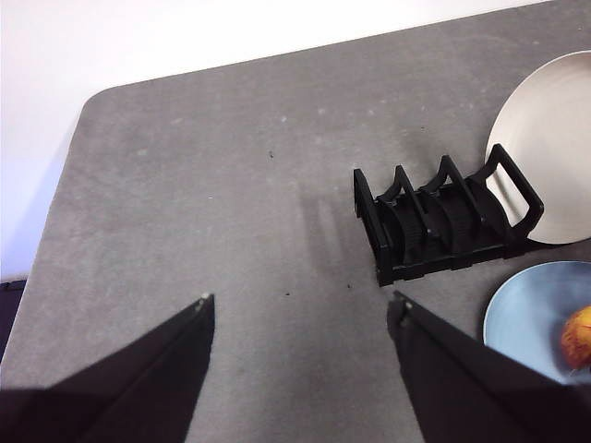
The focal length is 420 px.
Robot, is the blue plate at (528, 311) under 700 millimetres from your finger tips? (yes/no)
yes
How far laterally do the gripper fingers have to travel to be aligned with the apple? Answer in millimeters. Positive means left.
-231
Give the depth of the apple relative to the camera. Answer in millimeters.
356
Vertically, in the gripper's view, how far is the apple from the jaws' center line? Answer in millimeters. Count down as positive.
147
